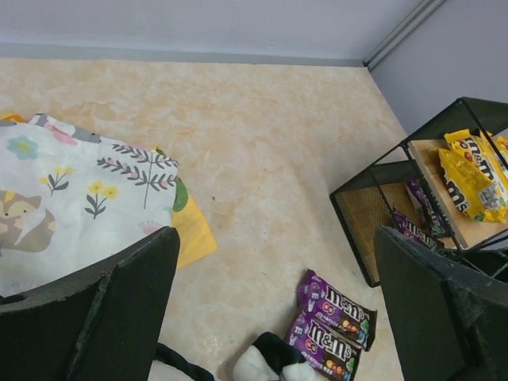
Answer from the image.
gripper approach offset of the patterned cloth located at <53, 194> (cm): 12.5
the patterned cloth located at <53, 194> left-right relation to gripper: left
